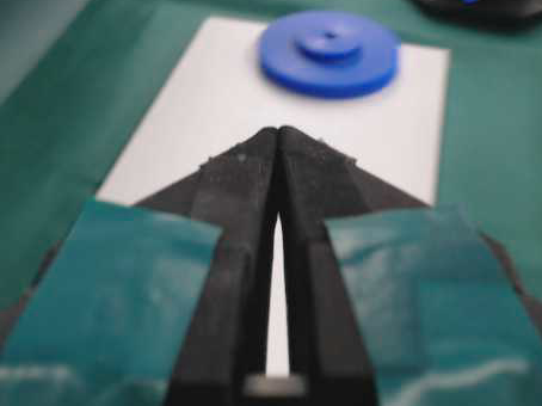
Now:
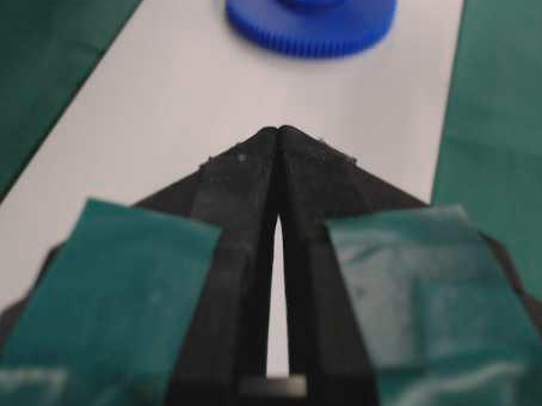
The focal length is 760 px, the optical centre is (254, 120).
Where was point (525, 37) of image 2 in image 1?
[501, 146]
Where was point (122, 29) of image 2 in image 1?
[118, 160]
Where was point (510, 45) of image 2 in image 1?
[487, 155]
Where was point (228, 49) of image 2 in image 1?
hidden
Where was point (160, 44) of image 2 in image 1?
[154, 173]
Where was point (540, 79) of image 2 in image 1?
[517, 187]
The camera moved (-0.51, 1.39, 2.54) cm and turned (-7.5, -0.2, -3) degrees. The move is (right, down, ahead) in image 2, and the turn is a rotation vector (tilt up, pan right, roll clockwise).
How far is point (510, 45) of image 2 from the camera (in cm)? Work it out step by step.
In image 1: (487, 155)
Lens distortion: small
Without the rotation = (487, 155) rotated by (7.5, 0.2, 3) degrees = (491, 68)
Shift in y = 68 − 45 = 23 px
Pixels from centre = 68 − 120 = -52 px
Depth = (focal length × move down − pixels from centre × move ahead) / shift = (760 × 1.39 − (-52) × 2.54) / 23 = (1056.4 − (-132.08)) / 23 = 1188.48 / 23 = 51.7 cm
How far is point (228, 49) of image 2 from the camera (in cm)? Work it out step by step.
In image 1: hidden, so can't triangulate
Depth by eye ≈ 48.6 cm
